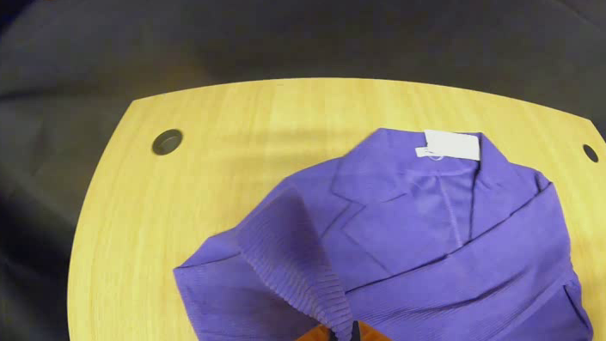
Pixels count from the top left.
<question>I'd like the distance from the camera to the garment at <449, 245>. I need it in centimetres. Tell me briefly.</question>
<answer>26.0 cm, roughly.</answer>
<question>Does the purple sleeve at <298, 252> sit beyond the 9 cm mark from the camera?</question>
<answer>Yes</answer>
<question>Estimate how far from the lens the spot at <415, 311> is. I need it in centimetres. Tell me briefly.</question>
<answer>Depth: 21.9 cm.</answer>
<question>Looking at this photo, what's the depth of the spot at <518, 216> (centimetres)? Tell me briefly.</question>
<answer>27.2 cm or so.</answer>
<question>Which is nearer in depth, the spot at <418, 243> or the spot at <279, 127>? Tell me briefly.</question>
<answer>the spot at <418, 243></answer>
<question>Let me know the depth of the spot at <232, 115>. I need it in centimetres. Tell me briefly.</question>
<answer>Roughly 42.2 cm from the viewpoint.</answer>
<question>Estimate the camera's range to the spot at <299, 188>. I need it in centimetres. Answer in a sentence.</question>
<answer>Its depth is about 31.7 cm.</answer>
